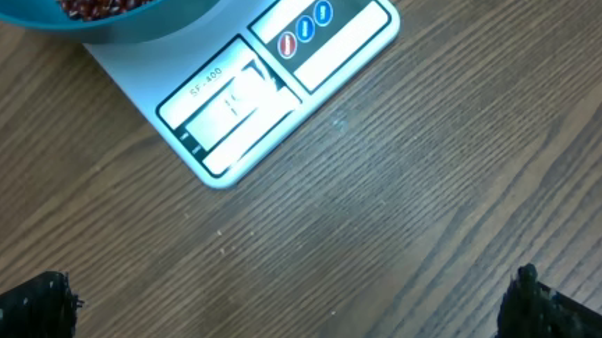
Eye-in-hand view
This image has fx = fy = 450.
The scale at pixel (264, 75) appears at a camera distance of 26cm.
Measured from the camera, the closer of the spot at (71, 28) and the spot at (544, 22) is the spot at (71, 28).
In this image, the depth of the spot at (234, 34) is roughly 26cm.
